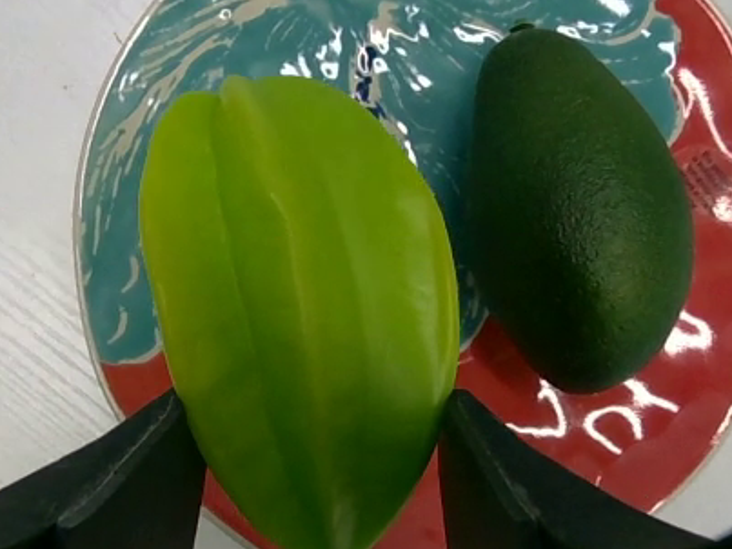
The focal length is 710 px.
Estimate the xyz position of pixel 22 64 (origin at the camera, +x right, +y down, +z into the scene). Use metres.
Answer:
(-0.103, -0.063, 0.214)

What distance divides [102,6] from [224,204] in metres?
0.129

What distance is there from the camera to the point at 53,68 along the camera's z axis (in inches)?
8.49

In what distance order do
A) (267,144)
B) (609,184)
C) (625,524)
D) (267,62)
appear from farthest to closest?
(267,62) → (609,184) → (267,144) → (625,524)

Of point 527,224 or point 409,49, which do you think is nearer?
point 527,224

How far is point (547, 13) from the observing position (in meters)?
0.224

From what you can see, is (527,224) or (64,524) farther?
(527,224)

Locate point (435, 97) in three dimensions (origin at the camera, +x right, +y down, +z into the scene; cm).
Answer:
(2.1, -5.5, 22.4)

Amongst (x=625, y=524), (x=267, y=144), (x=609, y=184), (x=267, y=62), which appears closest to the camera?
(x=625, y=524)

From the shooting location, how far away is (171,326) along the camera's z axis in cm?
12.8

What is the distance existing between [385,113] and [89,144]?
0.087 meters

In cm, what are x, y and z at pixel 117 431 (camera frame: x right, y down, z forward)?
(-4.0, 2.5, 11.2)

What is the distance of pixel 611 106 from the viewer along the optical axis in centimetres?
18.1

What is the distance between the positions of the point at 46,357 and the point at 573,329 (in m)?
0.156

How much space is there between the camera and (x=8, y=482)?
216 mm

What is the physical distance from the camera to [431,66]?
8.79 inches

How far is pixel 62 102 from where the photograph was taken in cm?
21.6

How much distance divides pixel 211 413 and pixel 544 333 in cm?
9.6

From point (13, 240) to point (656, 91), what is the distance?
205mm

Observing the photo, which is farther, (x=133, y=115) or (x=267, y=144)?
(x=133, y=115)

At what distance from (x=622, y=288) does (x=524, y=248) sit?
1.03 inches

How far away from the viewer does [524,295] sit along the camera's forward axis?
0.186 m

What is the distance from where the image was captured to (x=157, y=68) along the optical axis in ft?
0.653
